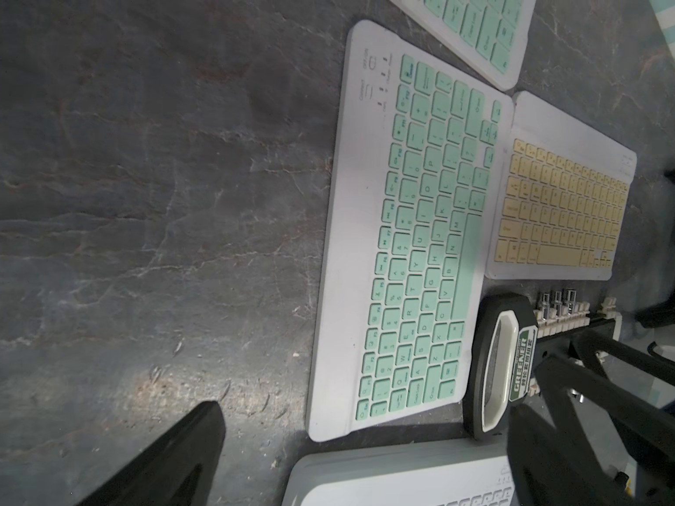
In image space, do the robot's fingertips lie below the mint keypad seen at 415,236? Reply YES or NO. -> YES.
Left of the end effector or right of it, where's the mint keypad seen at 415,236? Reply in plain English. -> From the hand's current position, the mint keypad seen at 415,236 is to the right.
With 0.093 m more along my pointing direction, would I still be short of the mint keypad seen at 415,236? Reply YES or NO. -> YES
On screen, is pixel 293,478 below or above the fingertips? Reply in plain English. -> In the picture, pixel 293,478 is below the fingertips.
